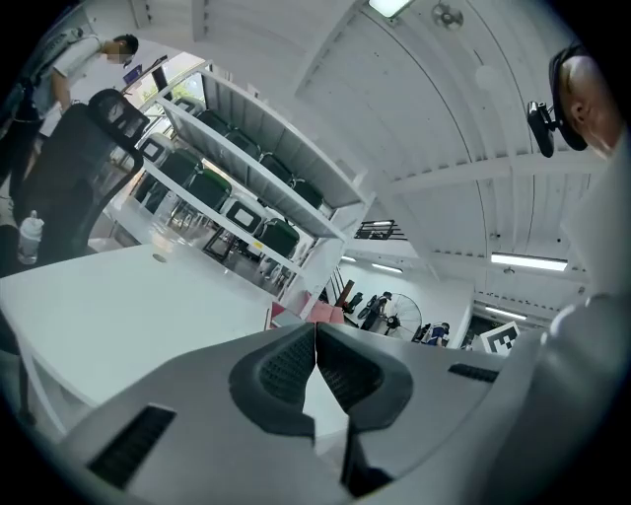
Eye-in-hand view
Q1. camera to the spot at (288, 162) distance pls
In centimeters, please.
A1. ~149.5 centimeters.

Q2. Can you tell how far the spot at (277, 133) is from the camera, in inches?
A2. ~45.0 inches.

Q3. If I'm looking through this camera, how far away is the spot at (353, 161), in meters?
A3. ~2.028 meters.

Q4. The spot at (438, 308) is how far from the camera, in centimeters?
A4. ~347.3 centimeters.

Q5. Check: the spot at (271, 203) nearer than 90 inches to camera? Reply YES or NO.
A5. YES.

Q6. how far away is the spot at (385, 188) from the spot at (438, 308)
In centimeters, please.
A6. ~379.4 centimeters.

